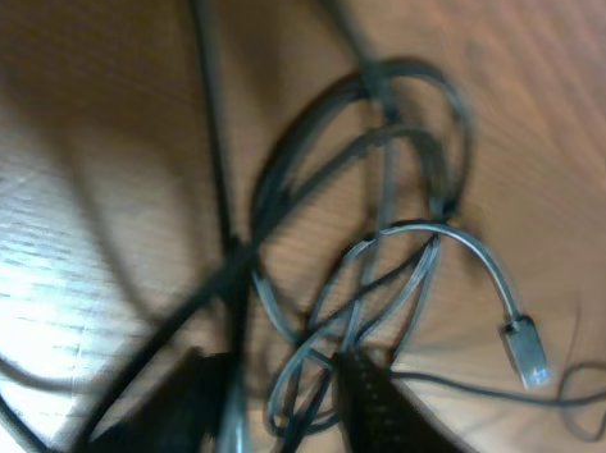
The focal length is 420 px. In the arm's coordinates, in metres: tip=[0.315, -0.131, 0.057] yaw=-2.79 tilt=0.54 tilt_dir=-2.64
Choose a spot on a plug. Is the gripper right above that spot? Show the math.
Plug: at (520, 333)
Spot straight below the gripper: (183, 260)
Gap right in the image ~ 0.230 m
Gap up in the image ~ -0.110 m
Image right, in the arm's axes = (cos(yaw), sin(yaw)) = (cos(-2.79), sin(-2.79)) = (-0.939, -0.344)
Image up, in the arm's axes = (-sin(yaw), cos(yaw)) = (0.344, -0.939)
Move = gap right * image right + gap up * image up = 0.230 * (-0.939, -0.344) + (-0.110) * (0.344, -0.939) = (-0.254, 0.024) m
Goal = tip + move = (0.315, -0.131) + (-0.254, 0.024) = (0.061, -0.107) m
Distance to move = sqrt((-0.254)**2 + 0.024**2) = 0.255 m
Lined up (within 0.02 m)? 0.255 >= 0.02, so no
